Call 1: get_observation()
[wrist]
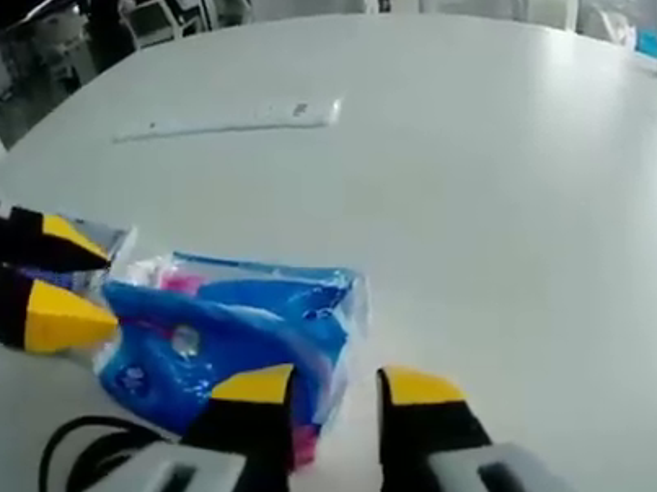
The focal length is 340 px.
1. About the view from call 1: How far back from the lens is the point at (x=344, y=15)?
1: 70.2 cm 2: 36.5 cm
1
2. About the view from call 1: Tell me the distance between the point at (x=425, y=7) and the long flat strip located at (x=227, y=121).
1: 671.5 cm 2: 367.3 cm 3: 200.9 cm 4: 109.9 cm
4
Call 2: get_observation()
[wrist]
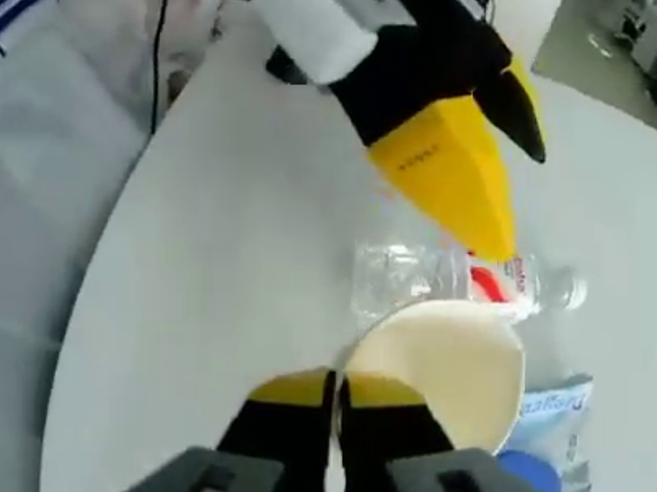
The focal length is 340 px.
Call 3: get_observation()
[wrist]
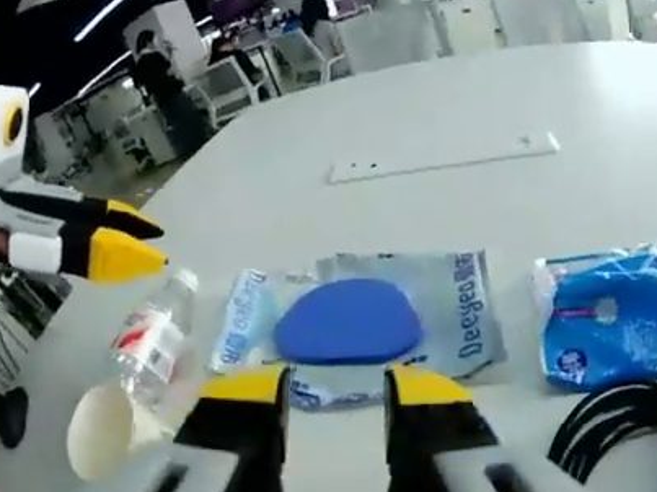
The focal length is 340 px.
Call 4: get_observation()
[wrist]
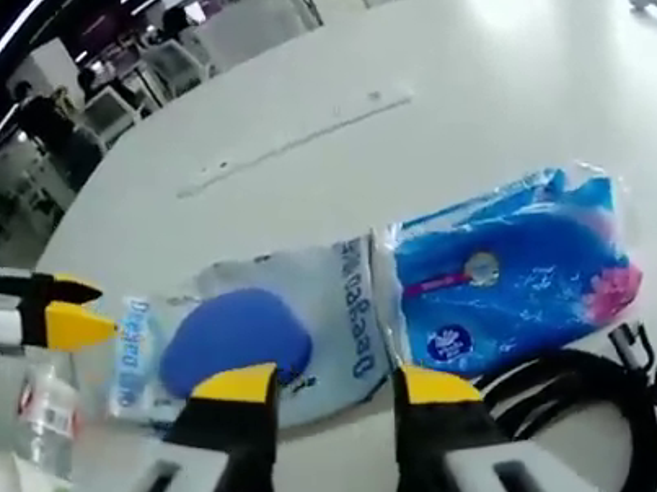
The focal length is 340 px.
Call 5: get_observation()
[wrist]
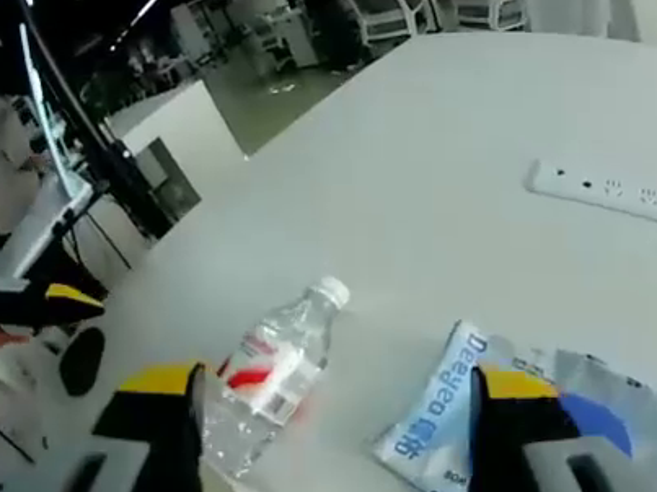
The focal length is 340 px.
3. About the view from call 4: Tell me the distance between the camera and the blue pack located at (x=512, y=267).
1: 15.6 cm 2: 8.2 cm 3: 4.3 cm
1
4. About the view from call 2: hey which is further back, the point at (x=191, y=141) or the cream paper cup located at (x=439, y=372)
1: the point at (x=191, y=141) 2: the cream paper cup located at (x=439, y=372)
1
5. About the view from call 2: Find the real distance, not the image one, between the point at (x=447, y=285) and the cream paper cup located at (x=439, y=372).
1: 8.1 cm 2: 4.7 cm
1
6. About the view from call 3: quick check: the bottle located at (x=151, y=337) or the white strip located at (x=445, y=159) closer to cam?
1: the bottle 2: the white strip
1
